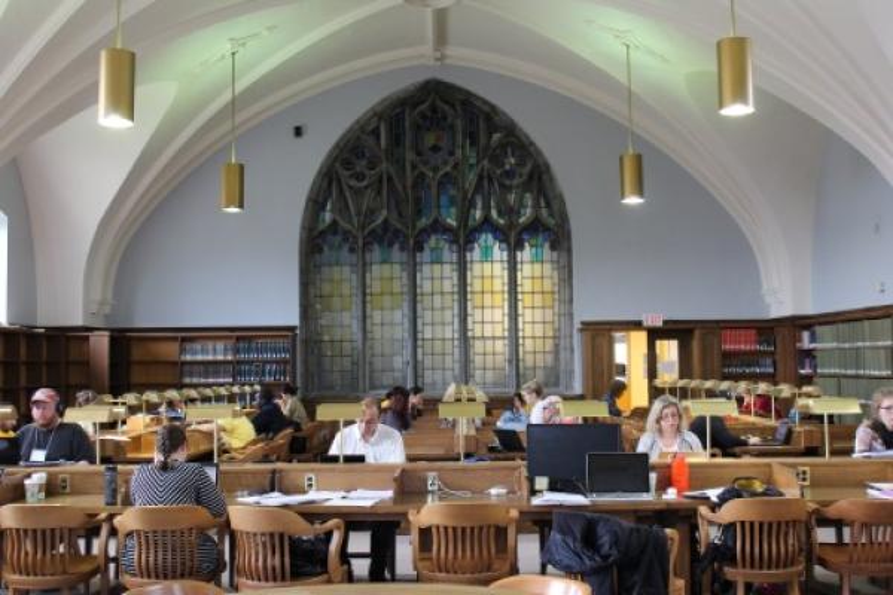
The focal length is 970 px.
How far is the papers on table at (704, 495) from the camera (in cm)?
551.2
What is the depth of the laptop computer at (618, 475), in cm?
559.0
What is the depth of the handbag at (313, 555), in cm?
510.9
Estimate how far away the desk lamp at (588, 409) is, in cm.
751.6
